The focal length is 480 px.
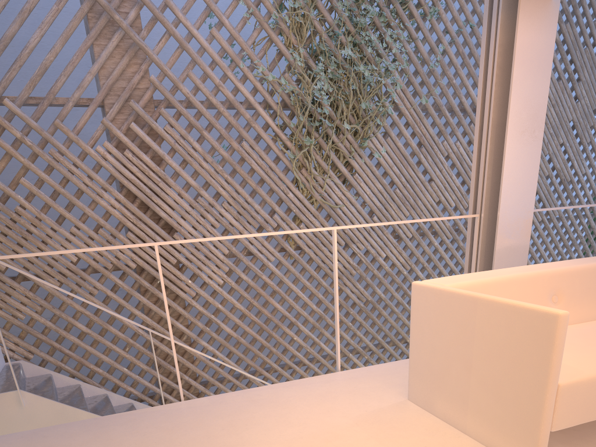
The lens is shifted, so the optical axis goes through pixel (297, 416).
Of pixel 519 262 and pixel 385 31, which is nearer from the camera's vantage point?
pixel 519 262

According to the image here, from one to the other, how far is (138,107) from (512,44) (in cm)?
173

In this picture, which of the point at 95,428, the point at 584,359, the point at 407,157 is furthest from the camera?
the point at 407,157

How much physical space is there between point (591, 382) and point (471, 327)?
28cm

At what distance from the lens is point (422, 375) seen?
1.35 m

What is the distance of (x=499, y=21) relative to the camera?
1.47 meters

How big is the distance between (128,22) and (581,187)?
367 centimetres

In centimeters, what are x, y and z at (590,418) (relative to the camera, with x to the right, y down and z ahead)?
(62, 1, 102)

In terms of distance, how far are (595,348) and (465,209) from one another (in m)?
2.88

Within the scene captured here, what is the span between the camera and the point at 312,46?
2677 mm

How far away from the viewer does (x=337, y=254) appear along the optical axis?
123 inches

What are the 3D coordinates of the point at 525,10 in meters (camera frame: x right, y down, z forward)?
(0.67, -1.19, 1.41)

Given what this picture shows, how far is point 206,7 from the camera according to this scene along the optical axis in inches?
94.9

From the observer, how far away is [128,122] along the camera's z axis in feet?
7.93

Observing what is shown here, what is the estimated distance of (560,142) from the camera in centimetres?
369

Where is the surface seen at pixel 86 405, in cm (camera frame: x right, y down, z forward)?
(-103, -5, 234)

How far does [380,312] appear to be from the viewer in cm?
346

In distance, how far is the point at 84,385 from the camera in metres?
2.67

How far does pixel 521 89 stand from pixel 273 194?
3.01 metres

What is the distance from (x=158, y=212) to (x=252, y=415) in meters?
1.71

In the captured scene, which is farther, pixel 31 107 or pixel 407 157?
pixel 31 107

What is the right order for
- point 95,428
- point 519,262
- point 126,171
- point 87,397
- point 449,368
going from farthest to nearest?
1. point 87,397
2. point 126,171
3. point 519,262
4. point 95,428
5. point 449,368

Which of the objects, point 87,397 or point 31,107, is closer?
point 87,397
